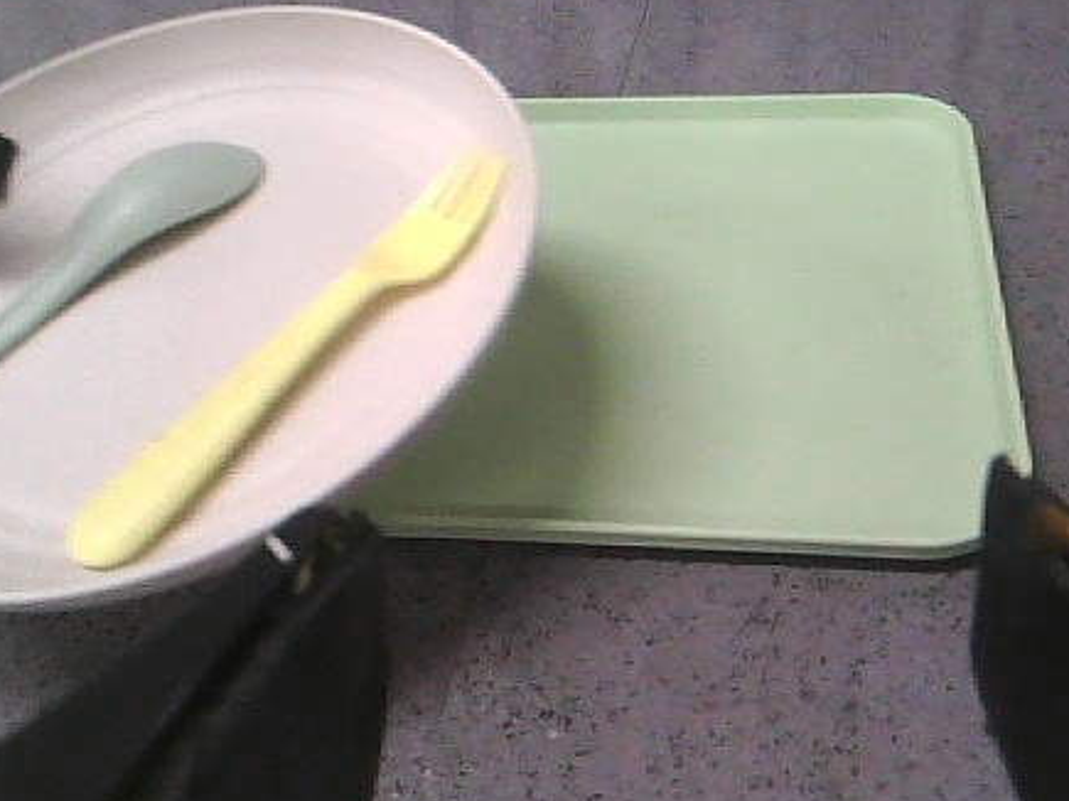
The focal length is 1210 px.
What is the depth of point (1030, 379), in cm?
41.3
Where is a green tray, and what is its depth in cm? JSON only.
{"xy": [748, 355], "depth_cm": 43.1}
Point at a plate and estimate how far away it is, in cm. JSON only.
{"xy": [355, 104], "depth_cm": 42.0}
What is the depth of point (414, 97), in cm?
41.2
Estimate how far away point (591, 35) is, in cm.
67.0
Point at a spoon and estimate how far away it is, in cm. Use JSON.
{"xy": [180, 183], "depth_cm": 39.8}
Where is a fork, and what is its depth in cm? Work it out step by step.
Location: (131, 509)
Endpoints: (77, 561), (502, 167)
Apparent size = √((502 − 77)² + (561 − 167)²) = 580 px
Actual size ≈ 16.0 cm
Distance = focal length × actual size ÷ apparent size = 1210 × 16.0 ÷ 580 = 33.4 cm
